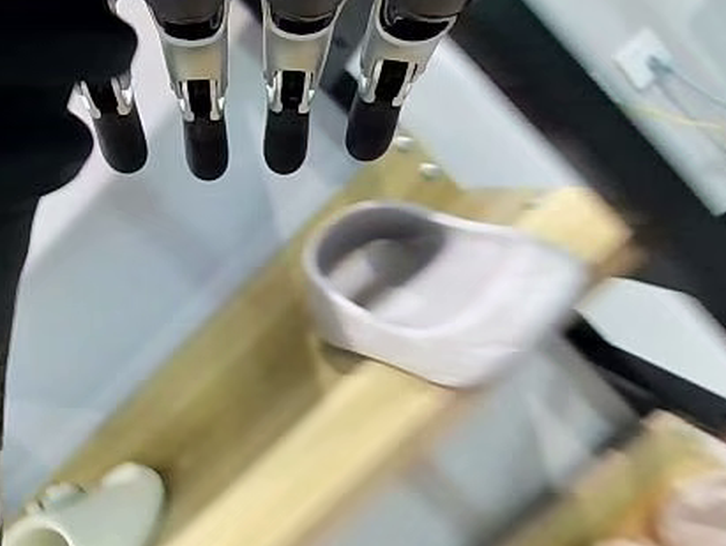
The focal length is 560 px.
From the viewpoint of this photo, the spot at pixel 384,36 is 5.3 inches away.
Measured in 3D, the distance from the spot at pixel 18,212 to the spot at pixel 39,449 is 18.3 inches.
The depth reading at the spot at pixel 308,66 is 6.1 inches.
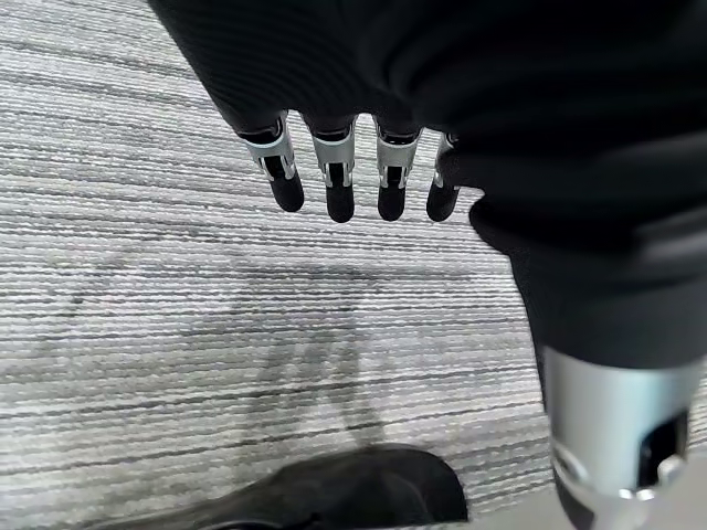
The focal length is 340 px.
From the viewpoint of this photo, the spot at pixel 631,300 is 2.0 inches away.
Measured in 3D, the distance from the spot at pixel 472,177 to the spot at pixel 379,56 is 1.0 inches.
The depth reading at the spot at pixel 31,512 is 7.0 inches.
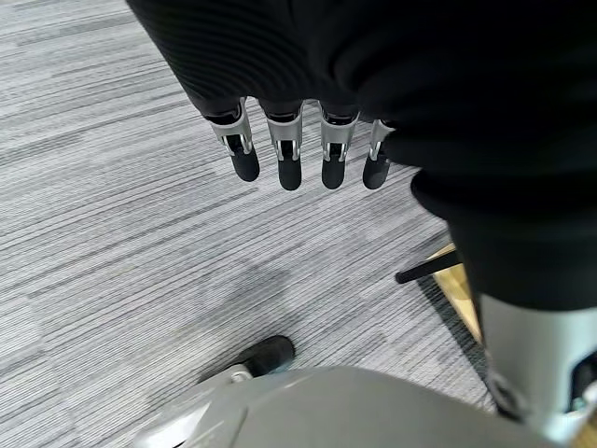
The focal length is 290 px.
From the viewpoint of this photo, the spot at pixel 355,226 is 22.8 inches away.
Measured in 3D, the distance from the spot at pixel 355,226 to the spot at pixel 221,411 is 20.1 inches.
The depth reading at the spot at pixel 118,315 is 18.3 inches.
